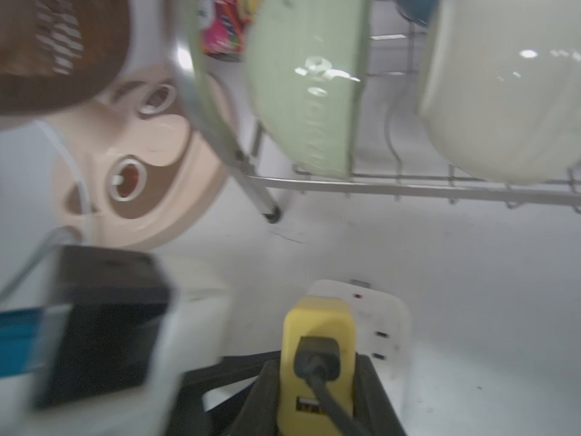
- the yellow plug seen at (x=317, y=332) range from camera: 8.2 cm
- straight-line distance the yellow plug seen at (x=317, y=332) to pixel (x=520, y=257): 18.9 cm
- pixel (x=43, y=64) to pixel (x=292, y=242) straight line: 19.6 cm
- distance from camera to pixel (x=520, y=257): 18.2 cm
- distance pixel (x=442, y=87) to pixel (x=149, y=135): 26.6 cm
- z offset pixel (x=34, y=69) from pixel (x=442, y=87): 3.1 cm
